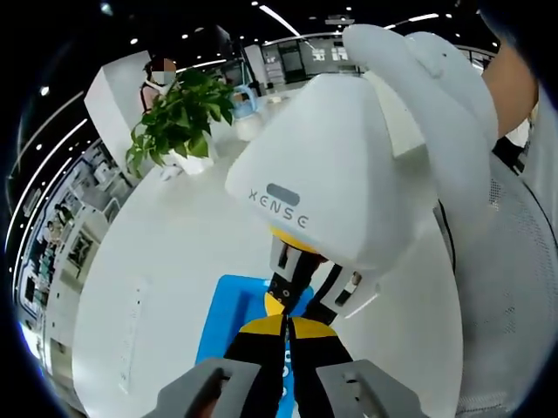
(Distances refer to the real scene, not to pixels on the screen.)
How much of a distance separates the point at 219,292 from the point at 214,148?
51.9 centimetres

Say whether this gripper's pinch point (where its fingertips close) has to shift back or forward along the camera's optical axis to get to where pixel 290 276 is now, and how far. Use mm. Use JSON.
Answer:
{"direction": "forward", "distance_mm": 20}

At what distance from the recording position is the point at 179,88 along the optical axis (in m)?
0.35

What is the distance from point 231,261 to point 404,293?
276 millimetres

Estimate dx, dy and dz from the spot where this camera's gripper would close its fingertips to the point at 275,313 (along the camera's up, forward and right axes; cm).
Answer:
(-1.8, 3.3, -1.6)

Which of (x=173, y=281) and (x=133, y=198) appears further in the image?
(x=133, y=198)

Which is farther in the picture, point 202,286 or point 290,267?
point 202,286

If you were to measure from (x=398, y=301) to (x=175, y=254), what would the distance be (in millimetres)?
421

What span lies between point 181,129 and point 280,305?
1.650 feet

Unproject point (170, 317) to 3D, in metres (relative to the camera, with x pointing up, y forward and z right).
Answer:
(-0.166, 0.254, -0.217)

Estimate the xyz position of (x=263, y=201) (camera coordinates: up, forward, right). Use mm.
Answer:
(6, 45, -6)

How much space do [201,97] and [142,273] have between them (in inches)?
19.09

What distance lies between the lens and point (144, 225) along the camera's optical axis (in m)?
0.46

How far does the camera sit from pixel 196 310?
256 mm

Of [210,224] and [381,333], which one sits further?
[210,224]

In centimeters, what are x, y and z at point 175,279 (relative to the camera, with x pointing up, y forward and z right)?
(-10.5, 30.5, -22.6)

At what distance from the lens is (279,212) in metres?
0.04

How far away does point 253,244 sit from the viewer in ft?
1.04

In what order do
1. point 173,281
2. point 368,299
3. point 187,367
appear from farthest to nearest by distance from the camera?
point 173,281 > point 187,367 > point 368,299

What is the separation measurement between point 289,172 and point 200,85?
0.57m

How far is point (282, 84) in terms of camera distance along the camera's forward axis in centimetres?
405.4

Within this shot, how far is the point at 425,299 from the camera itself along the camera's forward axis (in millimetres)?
190

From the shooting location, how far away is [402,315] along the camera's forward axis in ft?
0.62

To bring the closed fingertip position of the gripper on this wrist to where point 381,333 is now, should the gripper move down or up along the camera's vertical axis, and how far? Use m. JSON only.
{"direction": "down", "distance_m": 0.077}

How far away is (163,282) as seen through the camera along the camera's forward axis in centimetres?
30.6

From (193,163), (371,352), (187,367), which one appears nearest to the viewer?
(371,352)

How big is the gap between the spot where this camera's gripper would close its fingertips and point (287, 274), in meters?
0.03
